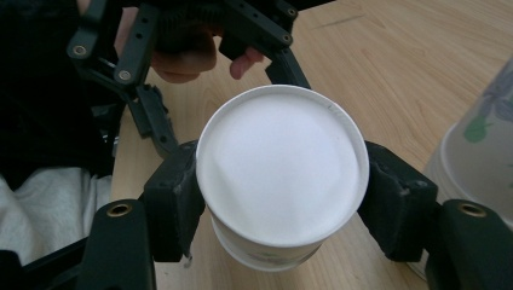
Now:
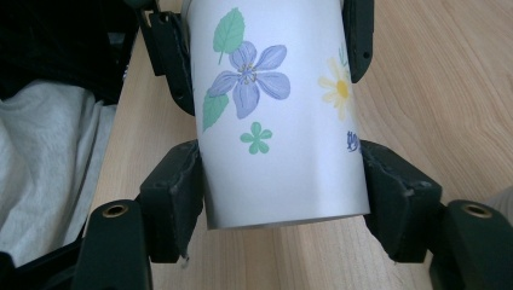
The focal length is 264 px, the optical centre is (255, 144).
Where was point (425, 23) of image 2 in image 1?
[351, 69]
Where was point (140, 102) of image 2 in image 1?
[132, 171]
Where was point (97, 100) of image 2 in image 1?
[92, 175]
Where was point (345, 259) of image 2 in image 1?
[315, 269]
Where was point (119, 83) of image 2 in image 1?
[109, 158]
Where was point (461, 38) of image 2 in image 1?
[379, 76]
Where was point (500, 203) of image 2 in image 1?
hidden
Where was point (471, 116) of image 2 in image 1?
[394, 137]
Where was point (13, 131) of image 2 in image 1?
[29, 215]
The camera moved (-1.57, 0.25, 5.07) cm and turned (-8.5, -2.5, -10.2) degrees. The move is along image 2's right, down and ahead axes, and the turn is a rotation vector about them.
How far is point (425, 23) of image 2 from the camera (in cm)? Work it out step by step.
Match in image 1: (351, 69)
Lens distortion: small
Without the rotation = (351, 69) rotated by (8.5, 2.5, 10.2) degrees = (386, 44)
Disparity in x = 386 - 425 = -39 px
Pixels from centre = 386 - 255 = 131 px
Depth = (focal length × move right - pixels from centre × move ahead) / disparity = (264 × (-1.57) - 131 × 5.07) / (-39) = (-414.48 - 664.17) / (-39) = -1078.65 / (-39) = 27.7 cm
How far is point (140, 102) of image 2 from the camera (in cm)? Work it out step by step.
Match in image 1: (132, 171)
Lens distortion: small
Without the rotation = (132, 171) rotated by (8.5, 2.5, 10.2) degrees = (146, 111)
Disparity in y = 111 - 102 = 9 px, too small to triangulate
Depth by eye ≈ 25.1 cm
